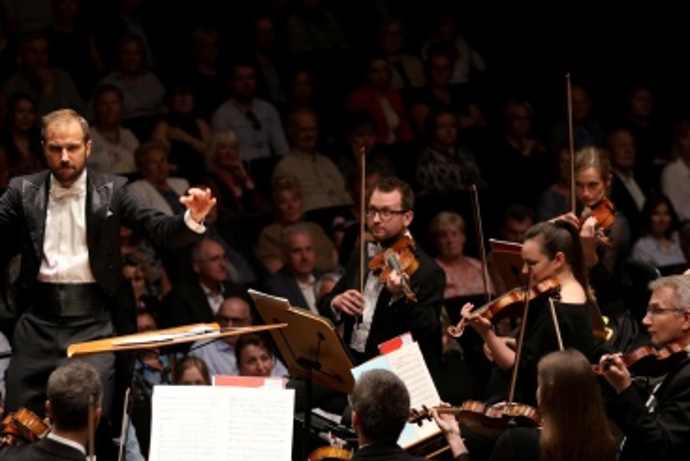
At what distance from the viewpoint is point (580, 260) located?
12.0 m

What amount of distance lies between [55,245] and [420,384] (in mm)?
1631

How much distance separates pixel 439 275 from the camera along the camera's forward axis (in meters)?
13.0

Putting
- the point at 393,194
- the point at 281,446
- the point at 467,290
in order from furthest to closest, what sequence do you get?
the point at 467,290 → the point at 393,194 → the point at 281,446

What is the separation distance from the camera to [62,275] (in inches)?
466

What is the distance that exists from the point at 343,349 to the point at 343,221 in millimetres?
5804

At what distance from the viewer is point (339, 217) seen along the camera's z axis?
17.5 m

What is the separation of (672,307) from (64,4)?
8.33 meters

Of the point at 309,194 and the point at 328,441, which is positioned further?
the point at 309,194

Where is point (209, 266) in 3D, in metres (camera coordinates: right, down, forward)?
(-0.66, 0.17, 15.79)

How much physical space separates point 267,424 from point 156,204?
6.16 meters

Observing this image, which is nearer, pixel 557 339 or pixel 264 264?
pixel 557 339

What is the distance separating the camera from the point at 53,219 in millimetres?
11906

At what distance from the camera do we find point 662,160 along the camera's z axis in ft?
65.9

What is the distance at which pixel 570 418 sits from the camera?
9.56 meters

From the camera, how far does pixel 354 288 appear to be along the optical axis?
13.3m

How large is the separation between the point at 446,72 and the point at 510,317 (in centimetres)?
810

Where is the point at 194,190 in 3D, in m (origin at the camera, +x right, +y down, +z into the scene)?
(-0.53, -0.14, 11.55)

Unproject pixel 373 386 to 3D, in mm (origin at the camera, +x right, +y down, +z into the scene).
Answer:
(81, 446, 9341)

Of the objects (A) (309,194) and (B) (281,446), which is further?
(A) (309,194)

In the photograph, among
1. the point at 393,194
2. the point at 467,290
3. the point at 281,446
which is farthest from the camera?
the point at 467,290

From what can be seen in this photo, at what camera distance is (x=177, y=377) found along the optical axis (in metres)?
14.0

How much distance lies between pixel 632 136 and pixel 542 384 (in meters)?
9.71
